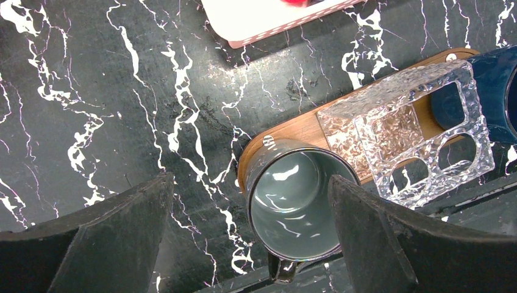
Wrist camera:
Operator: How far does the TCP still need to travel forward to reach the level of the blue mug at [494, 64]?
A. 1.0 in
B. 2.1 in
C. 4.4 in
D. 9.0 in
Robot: C
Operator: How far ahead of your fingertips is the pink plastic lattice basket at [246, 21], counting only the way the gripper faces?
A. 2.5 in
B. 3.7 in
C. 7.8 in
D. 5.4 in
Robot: C
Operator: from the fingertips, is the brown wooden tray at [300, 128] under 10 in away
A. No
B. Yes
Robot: B
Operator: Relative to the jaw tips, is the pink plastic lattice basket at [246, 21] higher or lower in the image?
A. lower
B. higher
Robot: B
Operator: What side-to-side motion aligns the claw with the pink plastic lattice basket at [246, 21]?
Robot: 0.2 in left
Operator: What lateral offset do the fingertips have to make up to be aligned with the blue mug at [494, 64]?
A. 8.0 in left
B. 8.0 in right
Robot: B
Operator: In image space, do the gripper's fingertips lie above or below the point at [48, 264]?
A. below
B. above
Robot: B
